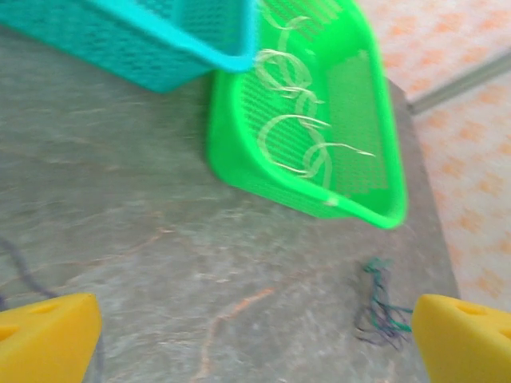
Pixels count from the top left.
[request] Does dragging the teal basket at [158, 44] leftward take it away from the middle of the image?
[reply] yes
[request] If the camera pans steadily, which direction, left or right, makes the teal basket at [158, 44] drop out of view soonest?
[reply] right
